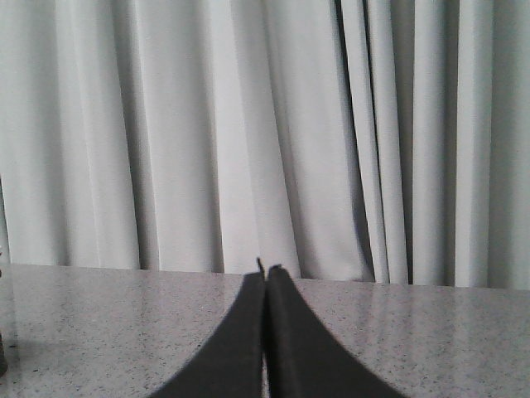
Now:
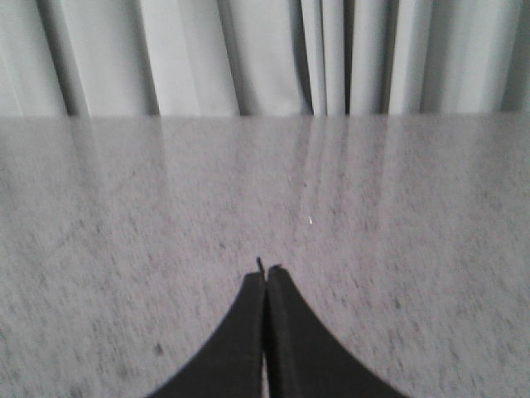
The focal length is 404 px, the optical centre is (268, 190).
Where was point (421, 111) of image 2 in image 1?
[489, 287]
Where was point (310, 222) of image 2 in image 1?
out of view
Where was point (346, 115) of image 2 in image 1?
[409, 285]
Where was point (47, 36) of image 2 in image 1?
[136, 201]
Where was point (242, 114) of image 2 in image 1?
[303, 277]
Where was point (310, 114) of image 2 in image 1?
[372, 281]
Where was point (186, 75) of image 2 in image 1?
[252, 239]
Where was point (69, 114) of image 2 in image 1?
[142, 269]
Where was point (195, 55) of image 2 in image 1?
[262, 222]
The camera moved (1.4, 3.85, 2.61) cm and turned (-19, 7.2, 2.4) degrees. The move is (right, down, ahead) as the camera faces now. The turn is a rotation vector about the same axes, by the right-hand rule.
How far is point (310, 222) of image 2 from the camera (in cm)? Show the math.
Match in image 1: out of view, so can't triangulate
Depth: about 32.0 cm
